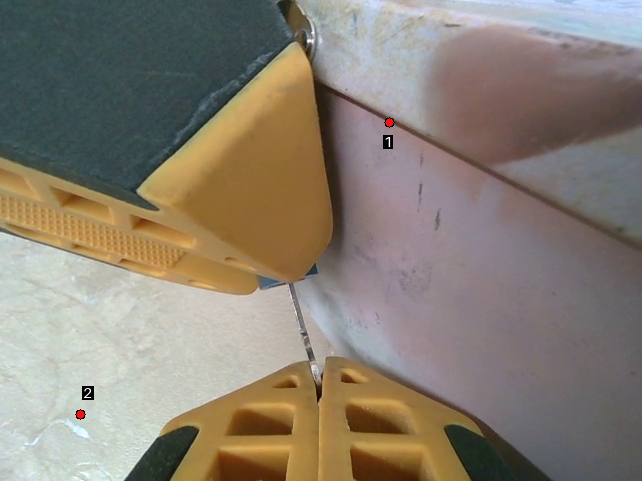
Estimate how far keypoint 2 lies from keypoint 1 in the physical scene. 199 millimetres
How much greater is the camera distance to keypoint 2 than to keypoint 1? 123 millimetres
